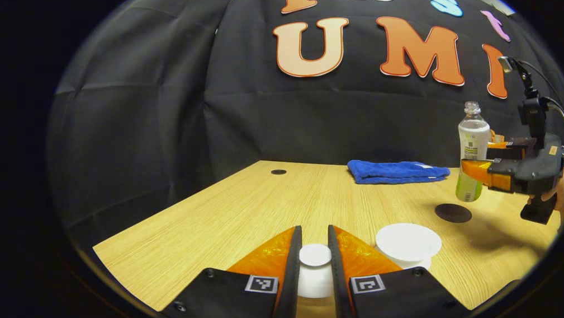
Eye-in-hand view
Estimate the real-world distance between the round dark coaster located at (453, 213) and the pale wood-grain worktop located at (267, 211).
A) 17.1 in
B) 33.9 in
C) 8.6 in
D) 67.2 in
A

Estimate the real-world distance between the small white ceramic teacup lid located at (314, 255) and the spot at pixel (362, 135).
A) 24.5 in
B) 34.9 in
A

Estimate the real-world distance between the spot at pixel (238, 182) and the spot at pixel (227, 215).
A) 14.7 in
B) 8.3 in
B

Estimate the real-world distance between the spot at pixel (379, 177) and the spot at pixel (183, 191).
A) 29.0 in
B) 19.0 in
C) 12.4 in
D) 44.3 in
A

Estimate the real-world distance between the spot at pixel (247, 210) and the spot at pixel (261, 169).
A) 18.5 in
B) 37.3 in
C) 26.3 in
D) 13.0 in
D

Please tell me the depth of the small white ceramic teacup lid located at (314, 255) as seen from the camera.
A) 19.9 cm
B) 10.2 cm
B

